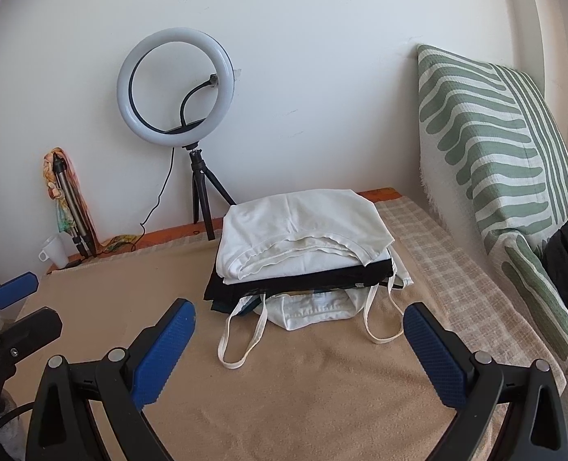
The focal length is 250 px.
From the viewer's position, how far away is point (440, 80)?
44.1 centimetres

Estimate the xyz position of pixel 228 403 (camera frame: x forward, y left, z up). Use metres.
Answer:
(0.235, 0.066, -0.198)

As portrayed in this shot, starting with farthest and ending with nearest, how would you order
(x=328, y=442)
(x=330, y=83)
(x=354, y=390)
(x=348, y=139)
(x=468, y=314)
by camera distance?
1. (x=348, y=139)
2. (x=330, y=83)
3. (x=468, y=314)
4. (x=354, y=390)
5. (x=328, y=442)

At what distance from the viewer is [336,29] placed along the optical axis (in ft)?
1.44

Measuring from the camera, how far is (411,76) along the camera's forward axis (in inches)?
19.97

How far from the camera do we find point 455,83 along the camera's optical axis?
0.43 m

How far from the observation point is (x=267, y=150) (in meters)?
0.58

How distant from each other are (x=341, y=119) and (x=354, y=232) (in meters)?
0.34

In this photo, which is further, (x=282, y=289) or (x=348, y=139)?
(x=348, y=139)

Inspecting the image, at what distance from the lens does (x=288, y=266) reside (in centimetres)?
33.6

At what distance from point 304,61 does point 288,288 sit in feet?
1.58

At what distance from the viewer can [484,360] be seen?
0.06 m

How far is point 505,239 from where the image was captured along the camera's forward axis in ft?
1.12

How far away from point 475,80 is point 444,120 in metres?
0.21

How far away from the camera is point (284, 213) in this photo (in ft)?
1.36

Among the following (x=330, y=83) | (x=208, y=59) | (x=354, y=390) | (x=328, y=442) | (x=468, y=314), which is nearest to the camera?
(x=328, y=442)

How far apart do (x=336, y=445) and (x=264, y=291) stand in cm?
21.5

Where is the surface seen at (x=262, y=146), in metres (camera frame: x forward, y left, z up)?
(0.571, 0.052, 0.198)

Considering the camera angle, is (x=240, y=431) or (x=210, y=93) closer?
(x=240, y=431)

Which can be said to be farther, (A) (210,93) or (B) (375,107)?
(B) (375,107)

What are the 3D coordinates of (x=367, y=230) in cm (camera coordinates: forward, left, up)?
(35.9, -12.4, 0.1)

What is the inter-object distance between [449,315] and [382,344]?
0.12m

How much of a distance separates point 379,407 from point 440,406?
71 millimetres
